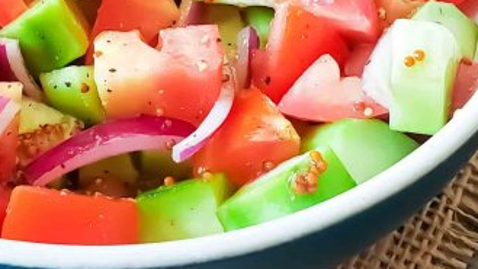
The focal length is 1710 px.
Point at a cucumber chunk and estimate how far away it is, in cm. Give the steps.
Position in the image: (286, 189)
Edges: (220, 218), (343, 166)
Size in pixels = √((343 - 220)² + (218 - 166)²) = 134 px
Actual size ≈ 3.3 cm
Distance = focal length × actual size / size in pixels = 1710 × 3.3 / 134 = 42.1 cm
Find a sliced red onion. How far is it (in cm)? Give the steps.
Position in the image: (106, 146)
Edges: (23, 170), (189, 124)
Size in pixels = √((189 - 23)² + (170 - 124)²) = 172 px
Actual size ≈ 4.5 cm
Distance = focal length × actual size / size in pixels = 1710 × 4.5 / 172 = 44.7 cm
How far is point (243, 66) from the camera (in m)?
0.462
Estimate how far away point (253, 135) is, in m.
0.438
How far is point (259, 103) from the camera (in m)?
0.446
